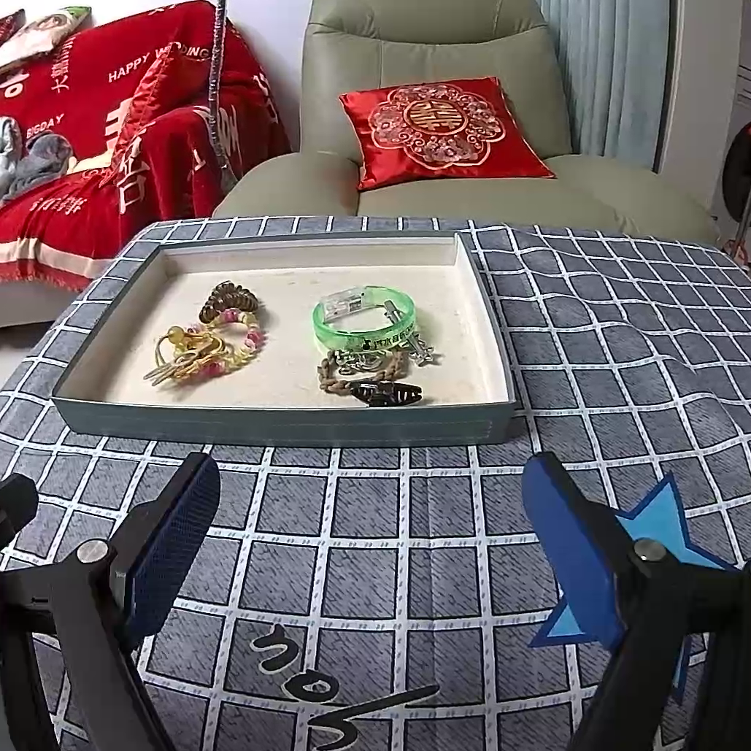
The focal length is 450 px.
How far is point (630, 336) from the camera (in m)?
0.314
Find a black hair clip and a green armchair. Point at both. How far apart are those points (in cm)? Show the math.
Black hair clip: at (382, 394), depth: about 26.7 cm
Green armchair: at (379, 25), depth: about 104.3 cm
Difference in the image plane: about 92.5 cm
Depth difference = 104.3 - 26.7 = 77.6 cm
Distance = sqrt(difference in the image plane^2 + depth difference^2) = sqrt(92.5^2 + 77.6^2) = 120.7 cm
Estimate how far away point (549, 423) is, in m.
0.260
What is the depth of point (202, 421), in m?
0.241
